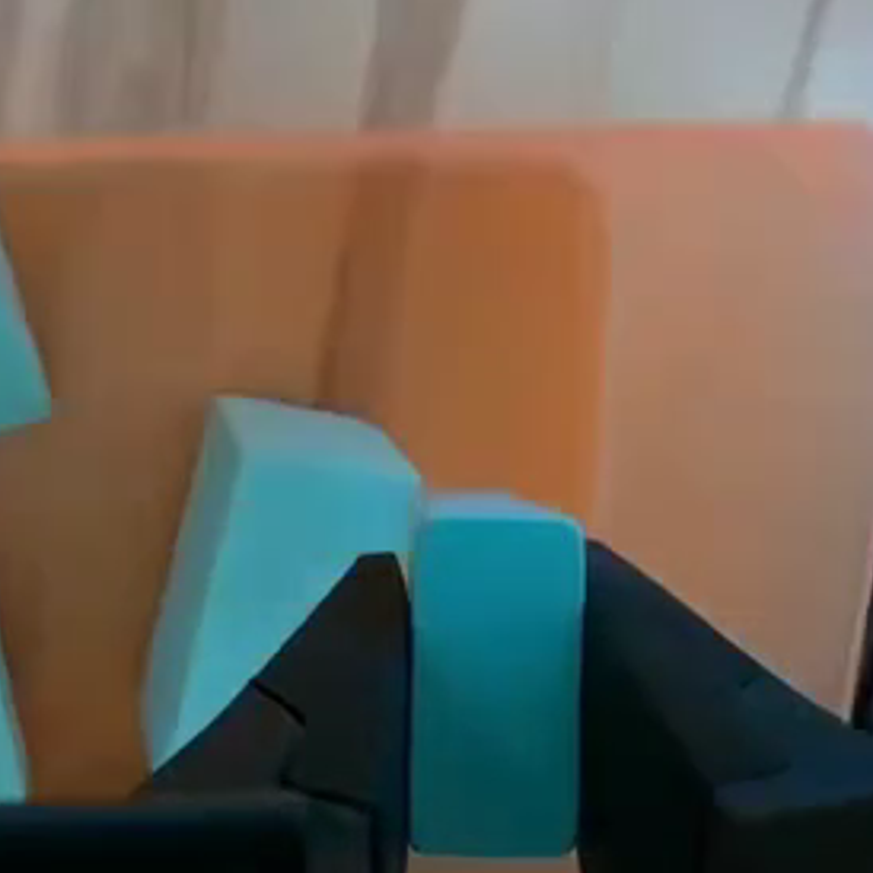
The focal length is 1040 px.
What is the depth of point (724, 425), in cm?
22.3
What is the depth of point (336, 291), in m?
0.186
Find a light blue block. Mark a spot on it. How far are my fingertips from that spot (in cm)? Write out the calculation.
Where the fingertips would meet: at (463, 603), depth ≈ 11.0 cm
Light blue block: at (492, 673), depth ≈ 8.4 cm
Forward = object depth - fingertip depth = 8.4 - 11.0 = -2.6 cm
Right of the fingertips ≈ 0.0 cm
Down from the fingertips ≈ 0.1 cm
Total distance = √(forward² + right² + down²) = √((-2.6)² + 0.0² + 0.1²) = 2.6 cm
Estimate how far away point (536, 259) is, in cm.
19.6
